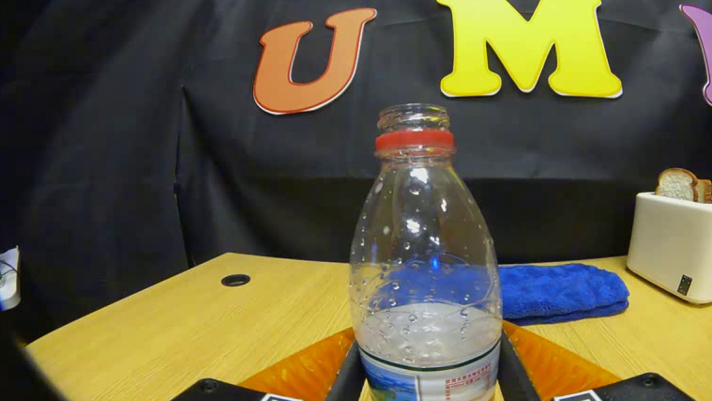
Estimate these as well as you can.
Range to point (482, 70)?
44.0 centimeters.

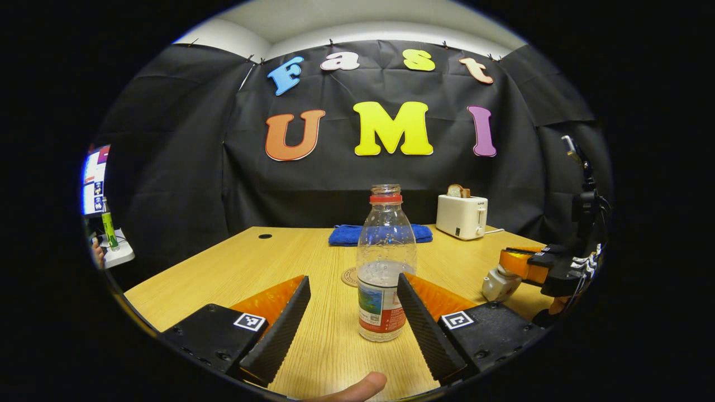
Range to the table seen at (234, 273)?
29.2 centimeters.

